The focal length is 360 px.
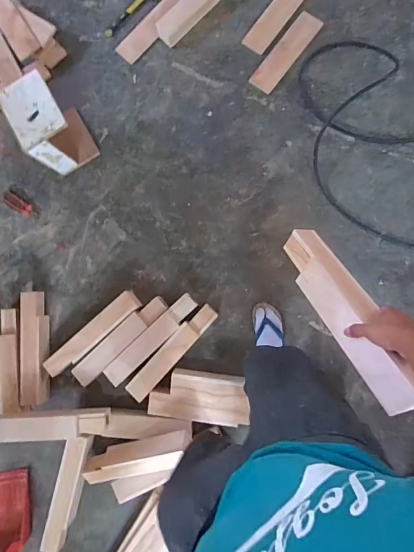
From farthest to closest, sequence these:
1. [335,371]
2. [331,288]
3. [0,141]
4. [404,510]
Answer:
1. [0,141]
2. [335,371]
3. [331,288]
4. [404,510]

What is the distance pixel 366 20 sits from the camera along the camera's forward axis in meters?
1.446

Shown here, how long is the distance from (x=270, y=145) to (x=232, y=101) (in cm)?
24.7

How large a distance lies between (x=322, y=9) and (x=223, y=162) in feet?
2.560

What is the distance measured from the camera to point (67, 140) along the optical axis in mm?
1495

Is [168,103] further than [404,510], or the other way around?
[168,103]

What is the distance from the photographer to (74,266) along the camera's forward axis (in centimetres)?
153.5

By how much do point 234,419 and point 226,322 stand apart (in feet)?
1.153

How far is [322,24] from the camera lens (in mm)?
1455

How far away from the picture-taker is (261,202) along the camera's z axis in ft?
4.810

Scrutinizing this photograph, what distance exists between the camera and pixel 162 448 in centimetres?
142.4

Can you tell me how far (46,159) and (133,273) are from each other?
0.553 meters

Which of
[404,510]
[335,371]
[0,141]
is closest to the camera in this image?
[404,510]

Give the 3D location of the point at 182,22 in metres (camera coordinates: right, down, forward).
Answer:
(-0.104, -1.084, 1.455)

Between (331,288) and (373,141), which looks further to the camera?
(373,141)

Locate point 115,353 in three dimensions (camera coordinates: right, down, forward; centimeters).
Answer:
(-35.8, 29.7, 143.6)

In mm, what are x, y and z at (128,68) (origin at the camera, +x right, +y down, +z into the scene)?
(-346, -911, 1502)

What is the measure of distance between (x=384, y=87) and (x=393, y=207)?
1.541 feet

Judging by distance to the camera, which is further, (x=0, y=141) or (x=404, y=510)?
(x=0, y=141)

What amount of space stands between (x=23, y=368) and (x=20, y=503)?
577 mm

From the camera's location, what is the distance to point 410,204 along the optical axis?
1463 millimetres

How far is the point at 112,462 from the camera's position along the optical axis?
1415 millimetres

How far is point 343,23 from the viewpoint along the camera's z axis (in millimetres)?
1444
